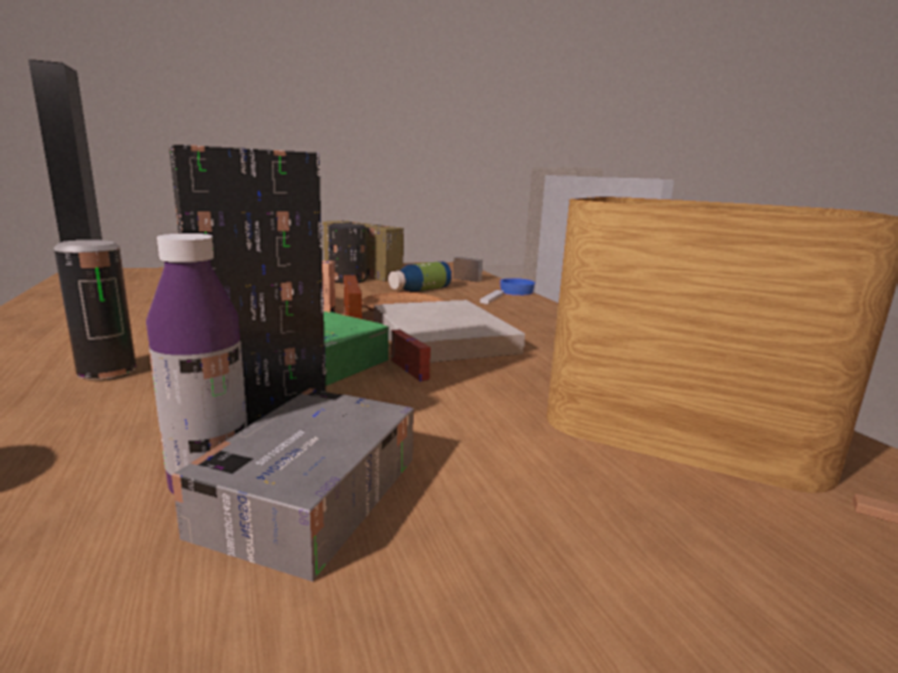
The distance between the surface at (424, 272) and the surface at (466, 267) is 16 centimeters.
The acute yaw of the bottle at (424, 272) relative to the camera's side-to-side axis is 42 degrees.
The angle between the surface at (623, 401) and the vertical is 0 degrees.
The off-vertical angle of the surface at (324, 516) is 0 degrees.
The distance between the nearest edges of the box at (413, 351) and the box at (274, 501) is 15 centimeters.
